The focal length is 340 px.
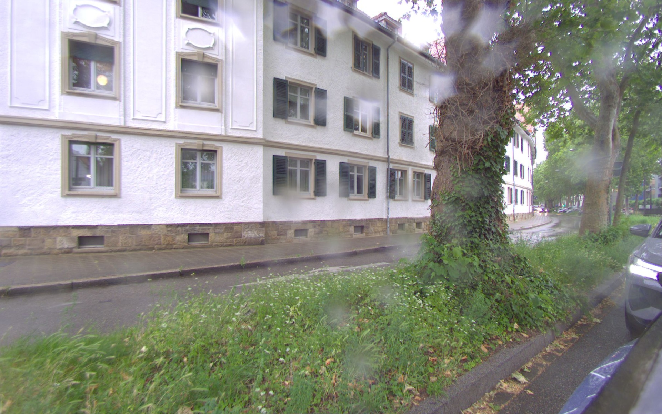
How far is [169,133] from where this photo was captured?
1146cm

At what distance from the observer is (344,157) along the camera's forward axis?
51.1 ft

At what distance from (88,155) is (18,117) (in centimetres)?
188

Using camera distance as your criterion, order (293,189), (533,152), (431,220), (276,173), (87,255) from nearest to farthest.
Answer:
(431,220) < (87,255) < (276,173) < (293,189) < (533,152)

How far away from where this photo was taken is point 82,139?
34.5ft

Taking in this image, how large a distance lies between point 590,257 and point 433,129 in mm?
3965

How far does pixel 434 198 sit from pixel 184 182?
9649 millimetres

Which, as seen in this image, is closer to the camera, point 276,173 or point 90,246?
point 90,246

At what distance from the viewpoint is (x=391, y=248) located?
1328 centimetres

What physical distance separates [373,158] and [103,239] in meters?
11.6

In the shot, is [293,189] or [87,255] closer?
[87,255]

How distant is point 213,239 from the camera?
12008mm

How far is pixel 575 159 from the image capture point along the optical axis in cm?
4505

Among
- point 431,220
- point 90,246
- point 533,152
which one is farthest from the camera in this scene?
point 533,152

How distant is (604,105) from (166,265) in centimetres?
1282

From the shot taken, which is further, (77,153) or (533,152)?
(533,152)

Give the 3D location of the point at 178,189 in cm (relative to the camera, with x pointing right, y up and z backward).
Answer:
(-503, 46, -1162)

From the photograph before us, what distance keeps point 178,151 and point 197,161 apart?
0.71 meters

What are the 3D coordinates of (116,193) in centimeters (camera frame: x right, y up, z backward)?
(-667, 28, -1085)

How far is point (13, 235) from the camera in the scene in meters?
9.77

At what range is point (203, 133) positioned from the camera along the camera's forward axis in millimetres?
11888

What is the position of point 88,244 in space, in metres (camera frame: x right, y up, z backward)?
(-7.43, -1.23, -10.66)

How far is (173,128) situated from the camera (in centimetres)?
1153
